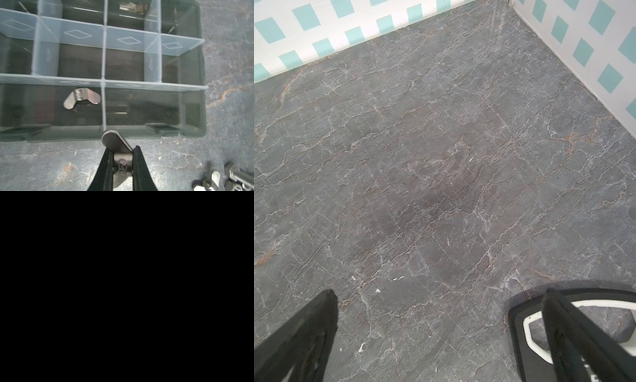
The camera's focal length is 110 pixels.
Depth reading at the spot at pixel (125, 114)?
roughly 18.1 centimetres
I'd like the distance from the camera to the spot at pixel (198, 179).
roughly 20.6 centimetres
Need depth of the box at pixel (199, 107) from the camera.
roughly 16.9 centimetres
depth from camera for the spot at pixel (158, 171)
roughly 19.1 centimetres
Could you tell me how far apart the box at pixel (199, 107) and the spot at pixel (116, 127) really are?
roughly 13.2 centimetres
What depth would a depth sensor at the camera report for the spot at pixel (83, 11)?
roughly 17.1 centimetres
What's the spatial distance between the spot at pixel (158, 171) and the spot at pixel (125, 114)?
roughly 11.1 centimetres
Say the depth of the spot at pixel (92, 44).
roughly 16.5 centimetres
